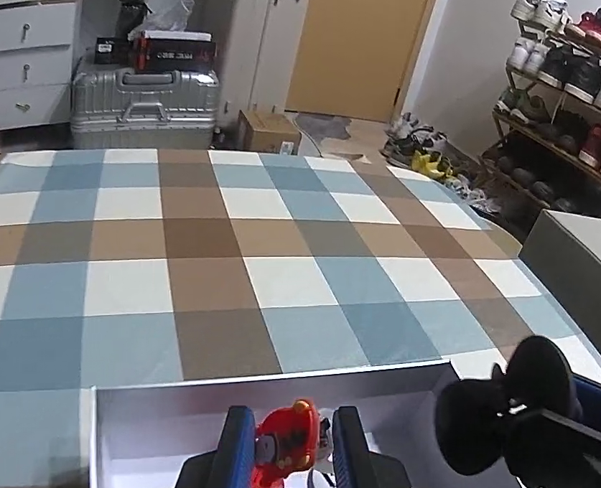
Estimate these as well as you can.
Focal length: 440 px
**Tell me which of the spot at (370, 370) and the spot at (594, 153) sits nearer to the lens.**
Pretty sure it's the spot at (370, 370).

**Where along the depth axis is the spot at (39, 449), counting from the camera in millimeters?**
Looks like 186mm.

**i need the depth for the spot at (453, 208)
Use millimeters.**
It's 568mm away.

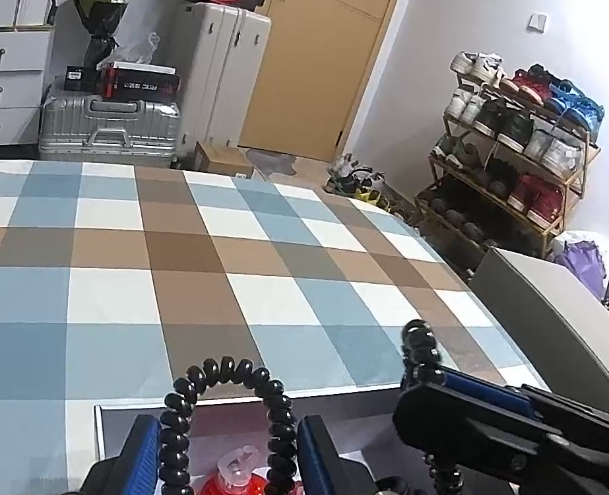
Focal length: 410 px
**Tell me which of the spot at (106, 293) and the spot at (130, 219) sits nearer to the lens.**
Pretty sure it's the spot at (106, 293).

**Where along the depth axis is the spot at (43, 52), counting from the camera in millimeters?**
Looks like 1133mm.

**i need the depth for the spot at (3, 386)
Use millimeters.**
It's 166mm away.

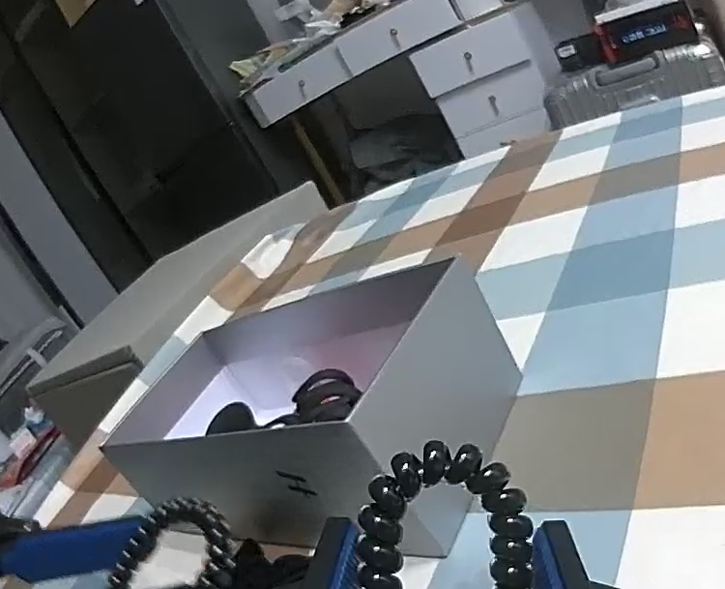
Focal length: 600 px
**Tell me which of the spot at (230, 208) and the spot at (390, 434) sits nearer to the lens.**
Pretty sure it's the spot at (390, 434).

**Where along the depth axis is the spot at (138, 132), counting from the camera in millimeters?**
Looks like 2283mm.

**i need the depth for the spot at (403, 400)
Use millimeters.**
It's 186mm away.

